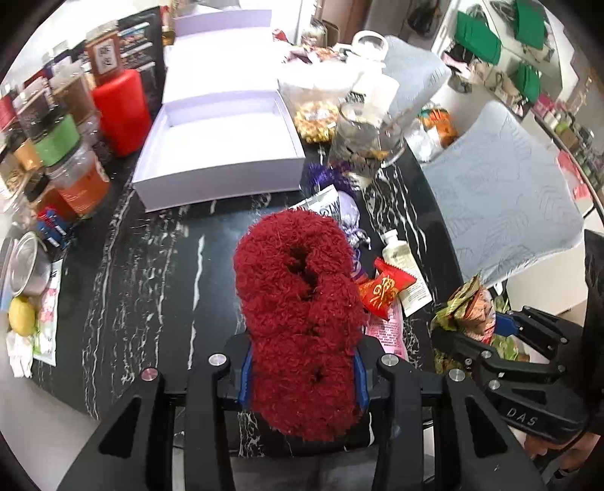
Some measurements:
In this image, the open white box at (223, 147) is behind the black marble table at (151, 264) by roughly 10 cm.
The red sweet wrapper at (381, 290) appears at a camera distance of 22 cm.
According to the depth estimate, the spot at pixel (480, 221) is 43 cm from the camera.
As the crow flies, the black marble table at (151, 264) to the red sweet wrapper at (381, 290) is 26 cm.
